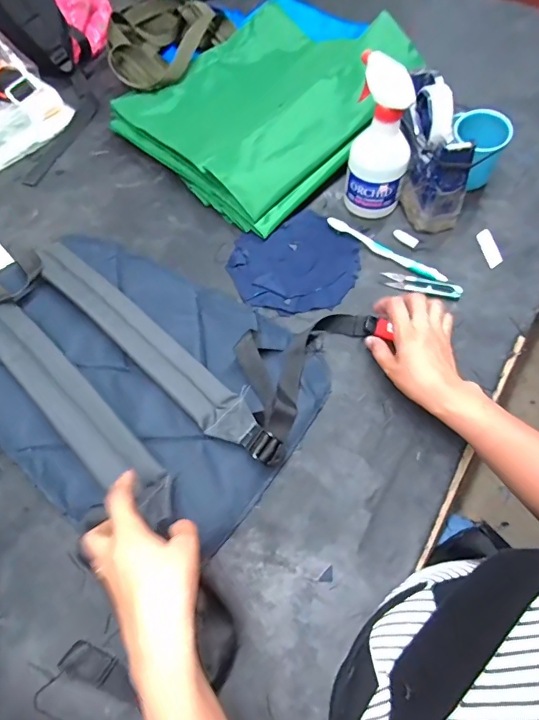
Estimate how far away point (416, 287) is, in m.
0.55
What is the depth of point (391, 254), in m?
0.57
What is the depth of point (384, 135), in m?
0.52
